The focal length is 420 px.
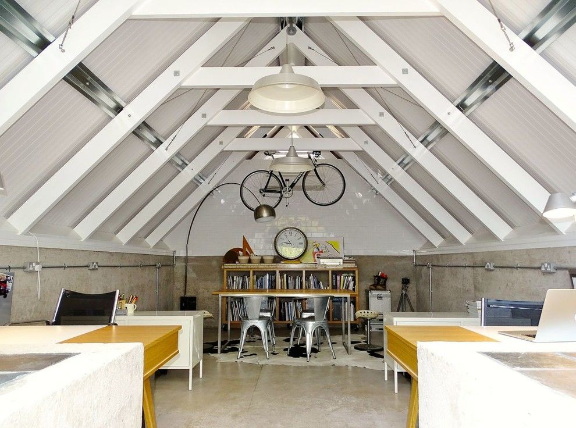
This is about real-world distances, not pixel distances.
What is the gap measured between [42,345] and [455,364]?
1.90 metres

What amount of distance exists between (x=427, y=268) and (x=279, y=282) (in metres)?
2.65

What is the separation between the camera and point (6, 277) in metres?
3.61

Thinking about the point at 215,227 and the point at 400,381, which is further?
the point at 215,227

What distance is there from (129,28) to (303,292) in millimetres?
4060

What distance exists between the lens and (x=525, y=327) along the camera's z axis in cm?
270

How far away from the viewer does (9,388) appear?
1.25 m

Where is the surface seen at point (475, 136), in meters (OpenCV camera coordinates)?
(1.68, -0.69, 3.77)

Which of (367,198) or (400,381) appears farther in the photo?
(367,198)

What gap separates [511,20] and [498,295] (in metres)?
3.31

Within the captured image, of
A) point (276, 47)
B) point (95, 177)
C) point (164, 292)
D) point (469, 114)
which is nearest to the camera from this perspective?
point (469, 114)

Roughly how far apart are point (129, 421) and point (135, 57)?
2932mm

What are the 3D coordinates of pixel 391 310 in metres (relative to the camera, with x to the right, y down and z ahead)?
(1.97, 1.82, 7.96)

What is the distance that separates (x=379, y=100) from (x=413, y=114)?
59cm

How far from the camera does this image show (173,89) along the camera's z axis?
13.1ft

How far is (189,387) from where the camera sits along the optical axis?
4.08 m

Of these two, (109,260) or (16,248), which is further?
(109,260)

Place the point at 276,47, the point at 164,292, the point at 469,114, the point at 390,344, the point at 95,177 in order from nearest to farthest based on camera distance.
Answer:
the point at 390,344
the point at 469,114
the point at 95,177
the point at 276,47
the point at 164,292

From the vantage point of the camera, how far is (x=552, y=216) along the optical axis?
9.40ft

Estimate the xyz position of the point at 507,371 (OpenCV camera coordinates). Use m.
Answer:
(0.76, 0.55, 1.45)

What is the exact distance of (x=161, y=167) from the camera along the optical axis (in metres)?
5.39

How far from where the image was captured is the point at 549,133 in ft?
10.3

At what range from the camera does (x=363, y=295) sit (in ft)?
26.4
